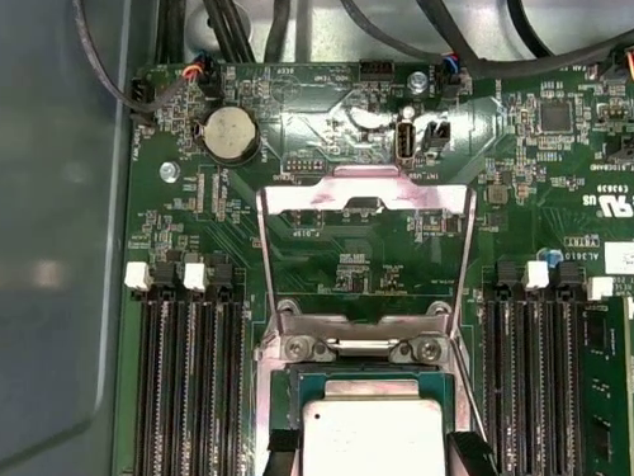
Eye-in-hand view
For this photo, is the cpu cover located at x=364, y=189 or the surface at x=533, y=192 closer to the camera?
cpu cover located at x=364, y=189
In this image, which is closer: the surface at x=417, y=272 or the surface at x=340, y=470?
surface at x=340, y=470
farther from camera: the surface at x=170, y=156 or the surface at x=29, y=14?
surface at x=170, y=156
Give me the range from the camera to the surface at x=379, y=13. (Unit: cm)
21.0
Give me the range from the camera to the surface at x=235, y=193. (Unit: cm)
19.2
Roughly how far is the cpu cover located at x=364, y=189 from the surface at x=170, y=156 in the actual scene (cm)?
9.2
